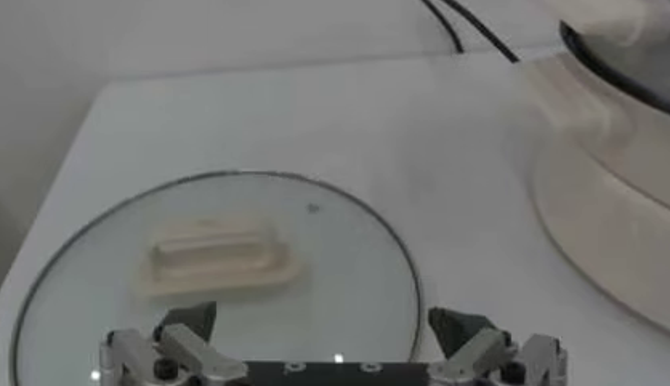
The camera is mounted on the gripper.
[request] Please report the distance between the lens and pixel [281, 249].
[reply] 36.6 cm.
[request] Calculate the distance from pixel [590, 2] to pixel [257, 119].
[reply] 35.7 cm.
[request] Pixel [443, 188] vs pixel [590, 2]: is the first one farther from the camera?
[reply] Yes.
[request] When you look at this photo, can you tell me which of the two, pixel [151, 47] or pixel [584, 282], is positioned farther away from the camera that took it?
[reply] Pixel [151, 47].
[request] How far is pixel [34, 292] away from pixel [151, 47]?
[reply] 34.8 cm.
